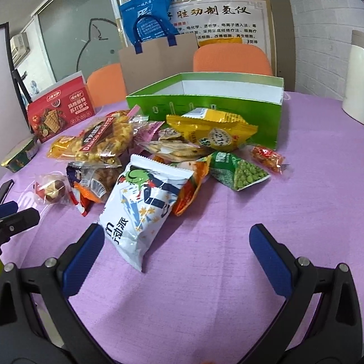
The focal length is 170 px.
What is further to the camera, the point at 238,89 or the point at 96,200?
the point at 238,89

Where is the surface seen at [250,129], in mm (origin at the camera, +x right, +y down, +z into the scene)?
(65, -49, 149)

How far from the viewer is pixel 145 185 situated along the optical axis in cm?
14.6

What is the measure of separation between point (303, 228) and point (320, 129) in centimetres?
23.3

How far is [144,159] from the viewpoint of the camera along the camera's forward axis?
0.584 ft

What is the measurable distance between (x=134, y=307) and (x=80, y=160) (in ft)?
0.563

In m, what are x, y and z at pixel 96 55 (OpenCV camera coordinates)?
(-0.639, -0.958, 0.925)

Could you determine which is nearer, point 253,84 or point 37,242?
point 37,242

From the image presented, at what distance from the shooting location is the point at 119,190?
154 millimetres

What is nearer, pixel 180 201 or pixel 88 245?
pixel 88 245

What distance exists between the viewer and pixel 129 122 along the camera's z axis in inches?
8.63

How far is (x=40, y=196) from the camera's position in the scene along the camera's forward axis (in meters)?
0.181

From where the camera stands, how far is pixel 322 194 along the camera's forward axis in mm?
152

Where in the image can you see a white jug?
[363,81]

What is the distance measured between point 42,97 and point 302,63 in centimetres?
123.4

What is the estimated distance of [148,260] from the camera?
14.2 centimetres

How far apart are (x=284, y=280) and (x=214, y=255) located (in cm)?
8.1

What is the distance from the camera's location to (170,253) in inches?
5.70
